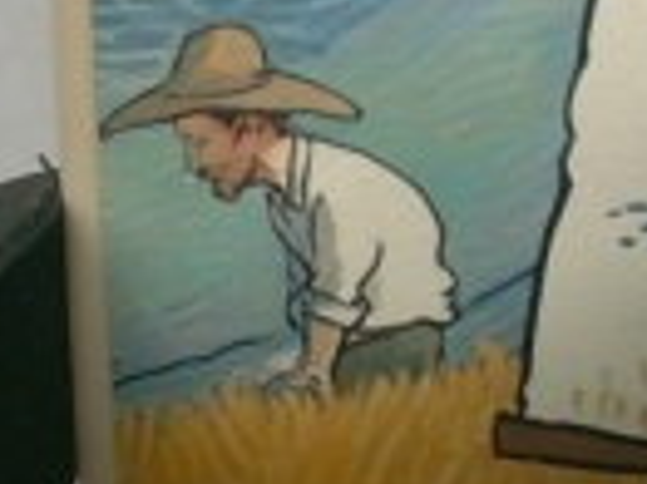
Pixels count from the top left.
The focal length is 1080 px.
<question>Estimate how far from the lens the case @ (540, 125) is. (Unit: millimeters) Tell me briefly.</question>
<answer>74 mm from the camera.</answer>
<question>what depth is the spot at (609, 283) at
(Unit: millimeters) Tell me briefly.</question>
<answer>76 mm from the camera.</answer>
<question>At what distance from the camera does the spot at (37, 204) appear, in millimeters? Tell me briefly.</question>
<answer>Depth: 82 mm.</answer>
